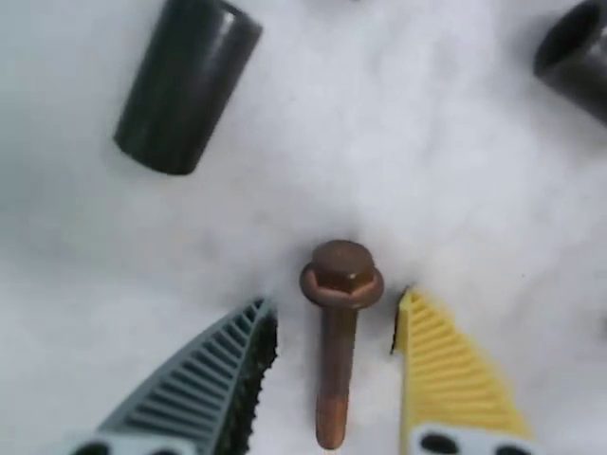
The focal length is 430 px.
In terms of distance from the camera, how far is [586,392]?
5.44 inches

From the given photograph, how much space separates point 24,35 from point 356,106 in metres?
0.075

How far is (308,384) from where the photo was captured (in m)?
0.136

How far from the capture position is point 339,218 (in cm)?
11.1

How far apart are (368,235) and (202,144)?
4.9 cm

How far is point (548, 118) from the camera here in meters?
0.101

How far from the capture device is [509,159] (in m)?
0.105

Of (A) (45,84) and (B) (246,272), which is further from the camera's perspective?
(B) (246,272)

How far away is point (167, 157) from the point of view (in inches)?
3.44

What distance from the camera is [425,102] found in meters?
0.099

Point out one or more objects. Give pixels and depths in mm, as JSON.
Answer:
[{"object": "bolt", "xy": [332, 380], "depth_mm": 121}]

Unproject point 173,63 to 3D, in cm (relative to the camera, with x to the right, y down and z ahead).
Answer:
(-2.5, -3.1, 8.0)

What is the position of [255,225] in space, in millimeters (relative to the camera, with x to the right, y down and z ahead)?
(-13, -1, 112)

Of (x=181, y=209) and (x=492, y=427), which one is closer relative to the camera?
(x=492, y=427)

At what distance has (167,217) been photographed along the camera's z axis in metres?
0.112

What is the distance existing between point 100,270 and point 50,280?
15mm

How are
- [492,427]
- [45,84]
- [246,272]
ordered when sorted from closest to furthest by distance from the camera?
[492,427], [45,84], [246,272]

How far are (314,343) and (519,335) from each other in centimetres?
6.1
